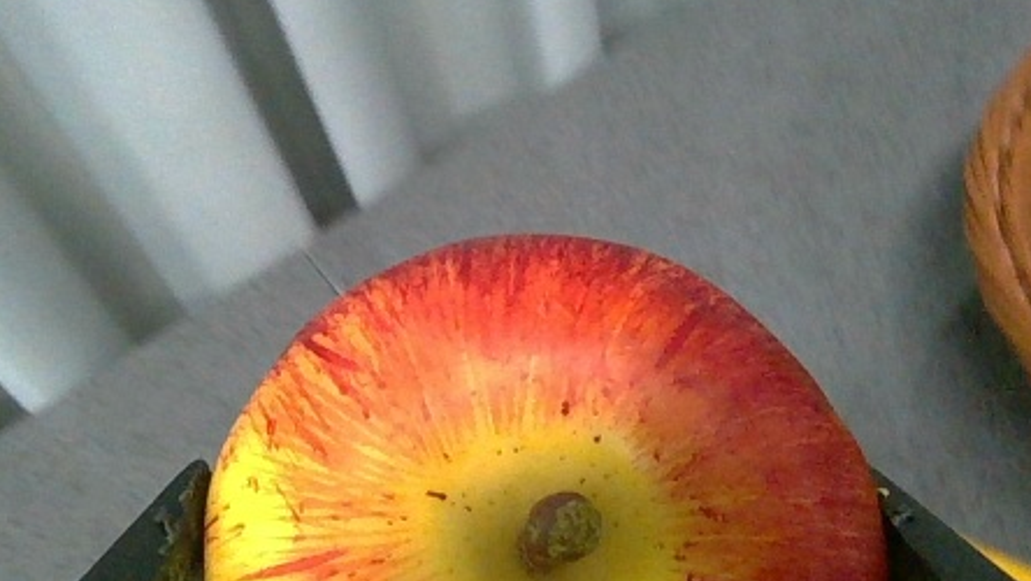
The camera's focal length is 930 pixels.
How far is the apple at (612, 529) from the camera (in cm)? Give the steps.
Real size ≈ 5.8 cm
Endpoints: (207, 529), (881, 529)
Size in the image = 881 − 207 = 674 px
Depth = focal length × real size ÷ size in the image = 930 × 5.8 ÷ 674 = 8.0 cm
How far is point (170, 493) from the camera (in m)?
0.08
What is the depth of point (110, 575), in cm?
7.4
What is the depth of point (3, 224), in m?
0.38
